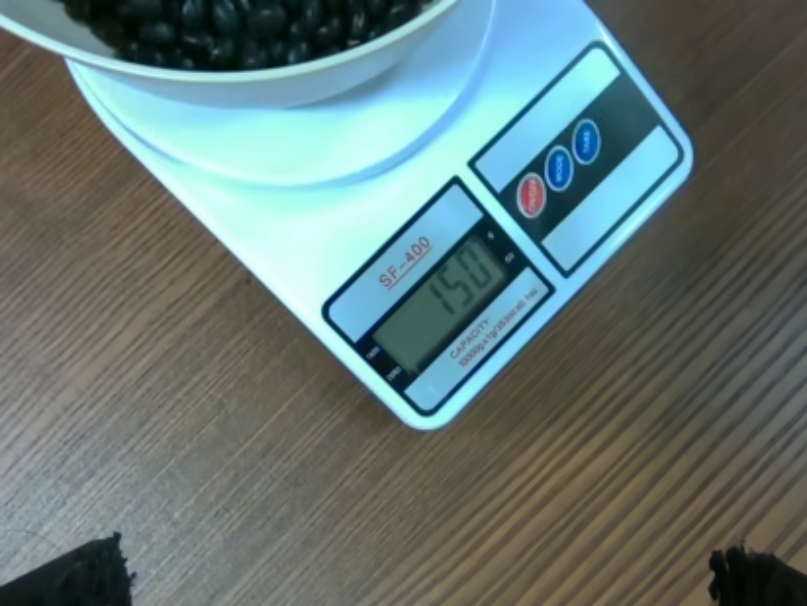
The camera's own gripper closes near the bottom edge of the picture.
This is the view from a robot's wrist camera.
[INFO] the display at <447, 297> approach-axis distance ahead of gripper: 14.2 cm
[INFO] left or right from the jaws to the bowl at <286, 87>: left
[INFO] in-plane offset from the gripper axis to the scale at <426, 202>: left: 0.4 cm, then up: 2.2 cm
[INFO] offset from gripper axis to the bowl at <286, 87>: left: 3.4 cm, then up: 6.3 cm
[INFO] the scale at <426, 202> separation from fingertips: 15.3 cm
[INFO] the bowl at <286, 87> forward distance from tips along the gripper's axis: 8.4 cm
